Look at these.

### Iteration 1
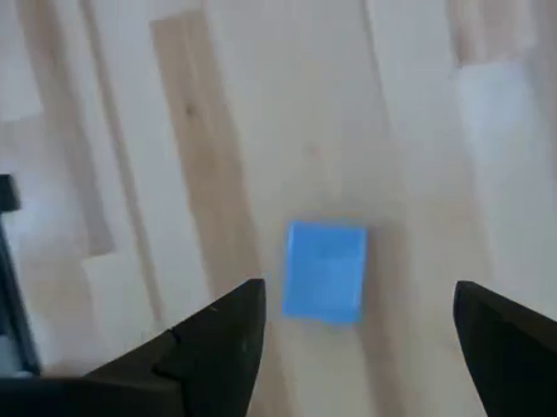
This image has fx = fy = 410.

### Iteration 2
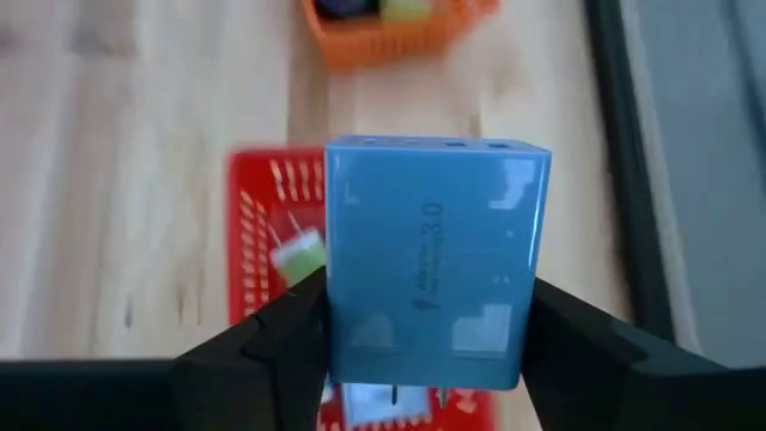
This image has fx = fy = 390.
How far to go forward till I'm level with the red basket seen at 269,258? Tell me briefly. Roughly 3.4 in.
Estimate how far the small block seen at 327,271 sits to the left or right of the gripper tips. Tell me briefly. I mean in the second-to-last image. Probably 0.3 in to the left.
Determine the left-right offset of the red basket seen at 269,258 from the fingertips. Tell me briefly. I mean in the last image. Best guess: 2.8 in to the left.
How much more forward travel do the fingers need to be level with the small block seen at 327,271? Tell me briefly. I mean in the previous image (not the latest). 4.3 in in the pointing direction.
